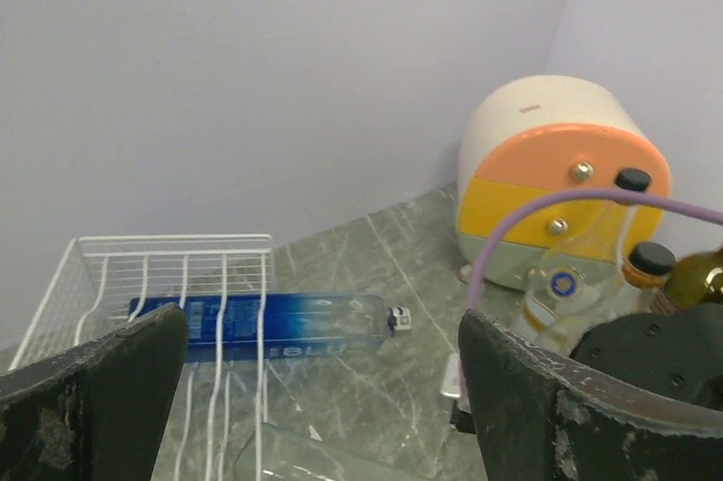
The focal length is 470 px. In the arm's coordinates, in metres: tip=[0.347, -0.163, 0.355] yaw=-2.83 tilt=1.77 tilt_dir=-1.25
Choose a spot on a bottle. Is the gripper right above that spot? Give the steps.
Bottle: at (714, 275)
Spot straight below the gripper: below the image
Error right in the image: about 0.327 m
Error up in the image: about 0.192 m
Image right, in the arm's axes = (cos(yaw), sin(yaw)) = (cos(-2.83), sin(-2.83)) = (-0.952, -0.307)
Image up, in the arm's axes = (-sin(yaw), cos(yaw)) = (0.307, -0.952)
Move = error right * image right + error up * image up = 0.327 * (-0.952, -0.307) + 0.192 * (0.307, -0.952) = (-0.252, -0.283) m
Target = tip + move = (0.347, -0.163) + (-0.252, -0.283) = (0.095, -0.446) m
Distance to move = sqrt((-0.252)^2 + (-0.283)^2) = 0.379 m
Lined up (within 0.02 m)? 0.379 >= 0.02, so no
